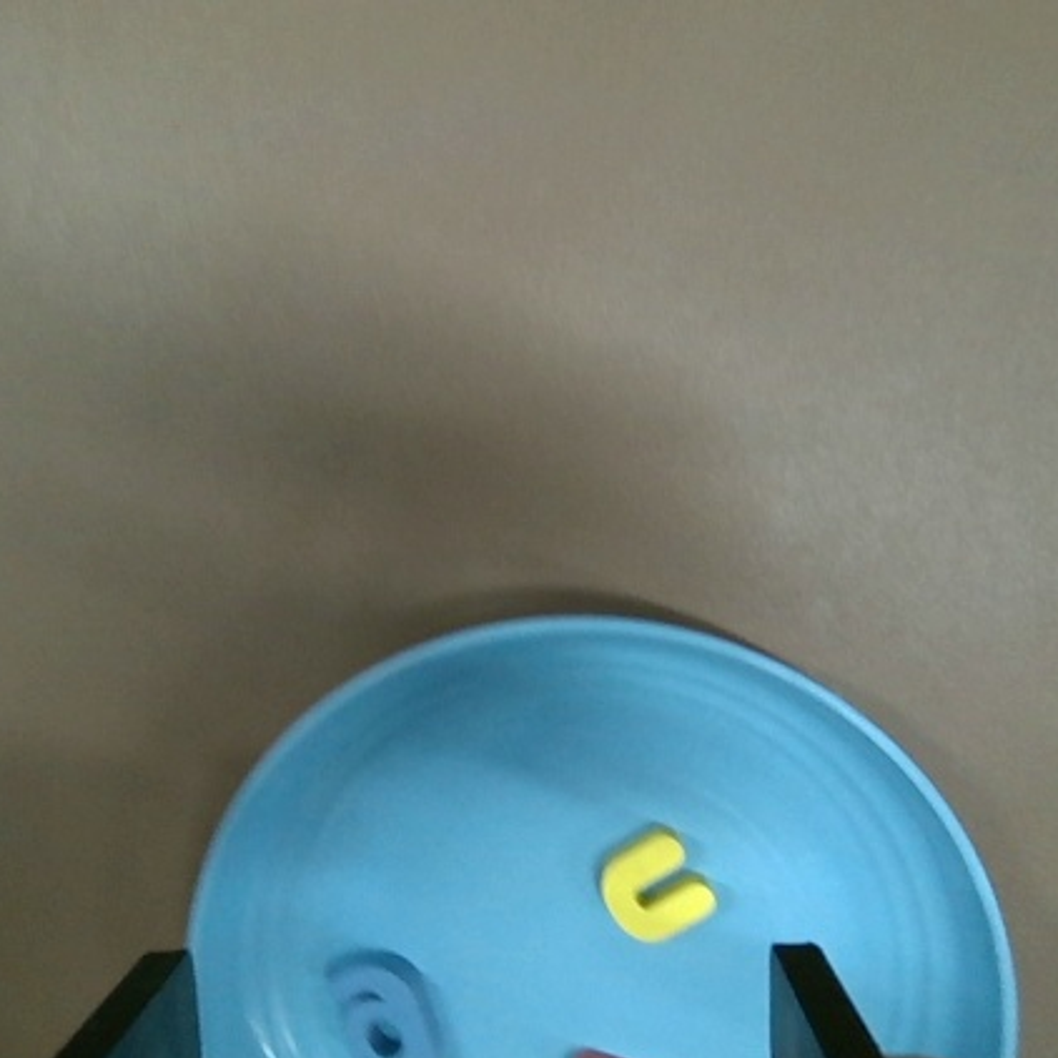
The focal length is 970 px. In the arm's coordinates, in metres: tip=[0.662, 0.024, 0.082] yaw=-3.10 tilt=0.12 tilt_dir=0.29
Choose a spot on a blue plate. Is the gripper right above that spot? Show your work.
Blue plate: at (495, 750)
Spot straight below the gripper: (539, 798)
Error right in the picture ≈ -0.010 m
Error up in the picture ≈ 0.013 m
Picture right, in the arm's axes = (cos(yaw), sin(yaw)) = (cos(-3.10), sin(-3.10)) = (-0.999, -0.042)
Picture up, in the arm's axes = (-sin(yaw), cos(yaw)) = (0.042, -0.999)
Move = error right × picture right + error up × picture up = -0.010 × (-0.999, -0.042) + 0.013 × (0.042, -0.999) = (0.011, -0.013) m
Goal = tip + move = (0.662, 0.024) + (0.011, -0.013) = (0.673, 0.011) m
Distance to move = √(0.011² + (-0.013)²) = 0.017 m
Lined up (within 0.02 m)? 0.017 < 0.02, so yes
